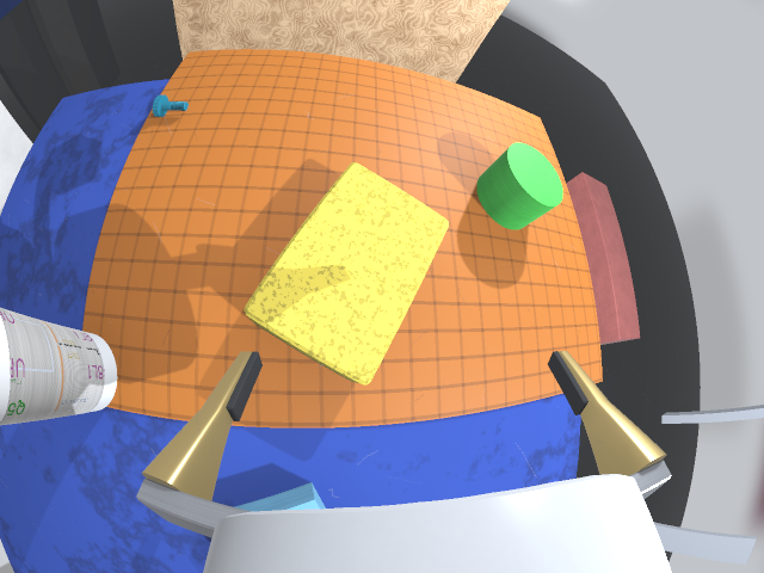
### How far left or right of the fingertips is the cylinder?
0.090 m to the right

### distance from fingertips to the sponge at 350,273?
0.073 m

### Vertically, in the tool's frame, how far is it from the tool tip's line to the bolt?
0.112 m up

